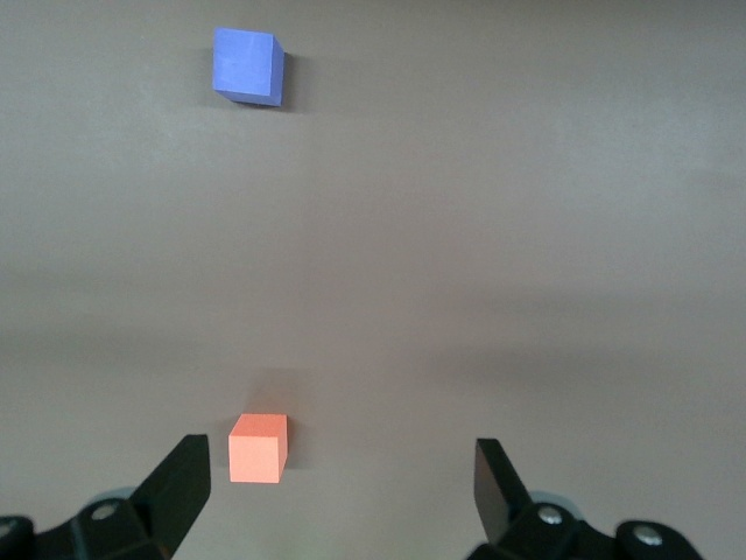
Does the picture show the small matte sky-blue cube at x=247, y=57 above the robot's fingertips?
Yes.

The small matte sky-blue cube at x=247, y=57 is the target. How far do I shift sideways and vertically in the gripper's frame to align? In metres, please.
Left 0.116 m; up 0.251 m.

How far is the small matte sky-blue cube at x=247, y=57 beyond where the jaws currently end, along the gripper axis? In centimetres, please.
32.1 cm.

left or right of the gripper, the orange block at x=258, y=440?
Left.

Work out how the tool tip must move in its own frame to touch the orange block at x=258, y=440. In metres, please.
Left 0.128 m; down 0.175 m; forward 0.364 m.

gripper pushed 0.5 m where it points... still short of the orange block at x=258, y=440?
No.

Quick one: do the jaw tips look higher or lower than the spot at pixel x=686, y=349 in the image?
Lower.

